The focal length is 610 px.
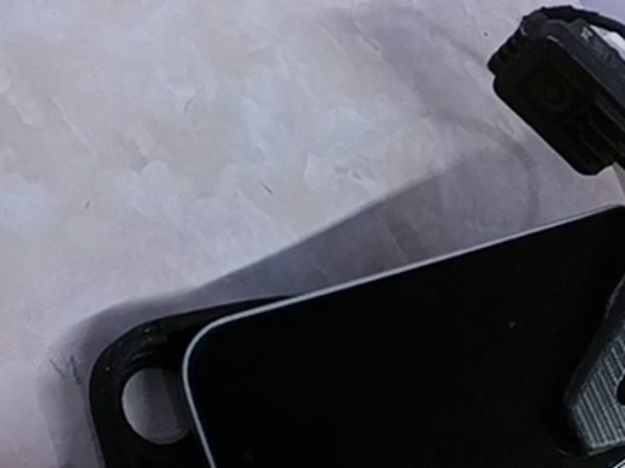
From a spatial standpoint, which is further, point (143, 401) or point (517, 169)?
point (517, 169)

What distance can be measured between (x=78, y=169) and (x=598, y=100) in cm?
14.7

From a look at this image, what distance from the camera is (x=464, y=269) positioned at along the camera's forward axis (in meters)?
0.144

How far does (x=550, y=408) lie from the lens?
5.35 inches

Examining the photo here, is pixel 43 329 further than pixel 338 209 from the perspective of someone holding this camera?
No

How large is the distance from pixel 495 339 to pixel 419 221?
0.229 ft

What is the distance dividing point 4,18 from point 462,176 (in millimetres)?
171

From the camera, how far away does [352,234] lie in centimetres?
17.8

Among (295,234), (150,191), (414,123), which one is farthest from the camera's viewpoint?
(414,123)

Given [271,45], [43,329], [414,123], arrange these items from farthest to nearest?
[414,123], [271,45], [43,329]

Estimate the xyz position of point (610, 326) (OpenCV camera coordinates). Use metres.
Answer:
(0.077, 0.024, 0.143)

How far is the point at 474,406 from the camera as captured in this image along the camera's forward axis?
130mm

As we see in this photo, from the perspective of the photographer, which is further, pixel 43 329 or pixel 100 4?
pixel 100 4

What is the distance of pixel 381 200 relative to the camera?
0.633ft

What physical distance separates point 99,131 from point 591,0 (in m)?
0.590

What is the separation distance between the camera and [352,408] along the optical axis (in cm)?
12.2

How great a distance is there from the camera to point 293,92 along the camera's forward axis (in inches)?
7.42

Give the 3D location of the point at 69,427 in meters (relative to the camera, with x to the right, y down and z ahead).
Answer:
(-0.047, 0.037, 0.107)

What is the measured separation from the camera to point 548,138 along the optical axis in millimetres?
191

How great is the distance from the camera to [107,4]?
15.5 cm

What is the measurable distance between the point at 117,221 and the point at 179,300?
0.023 metres

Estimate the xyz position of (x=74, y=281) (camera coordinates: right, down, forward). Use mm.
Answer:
(-50, 10, 120)
